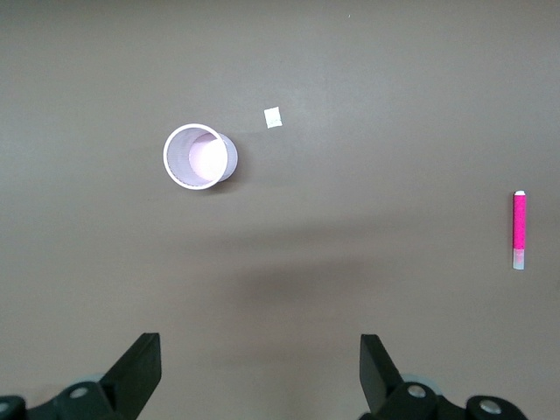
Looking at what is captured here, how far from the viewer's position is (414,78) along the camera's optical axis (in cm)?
52.8

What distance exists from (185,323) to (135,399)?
1.726 feet

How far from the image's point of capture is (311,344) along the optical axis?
61.5 centimetres

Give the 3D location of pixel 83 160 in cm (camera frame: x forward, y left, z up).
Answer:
(57.8, 34.2, 9.1)

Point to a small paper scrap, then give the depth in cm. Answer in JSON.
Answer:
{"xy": [273, 118], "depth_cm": 55.0}

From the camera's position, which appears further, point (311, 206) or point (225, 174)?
point (311, 206)

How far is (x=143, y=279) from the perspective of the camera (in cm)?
60.9

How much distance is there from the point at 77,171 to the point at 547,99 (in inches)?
30.56

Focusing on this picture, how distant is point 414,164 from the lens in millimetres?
552

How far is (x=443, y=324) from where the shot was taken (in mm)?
596

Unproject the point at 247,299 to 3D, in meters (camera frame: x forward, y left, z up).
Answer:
(0.607, 0.064, -0.153)

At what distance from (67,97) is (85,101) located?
30mm

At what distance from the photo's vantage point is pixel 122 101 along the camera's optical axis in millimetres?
558

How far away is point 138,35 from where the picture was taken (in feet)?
1.766

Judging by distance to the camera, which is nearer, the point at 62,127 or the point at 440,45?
the point at 440,45

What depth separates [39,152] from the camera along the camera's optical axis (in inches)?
22.77

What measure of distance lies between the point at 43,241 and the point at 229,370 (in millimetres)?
412
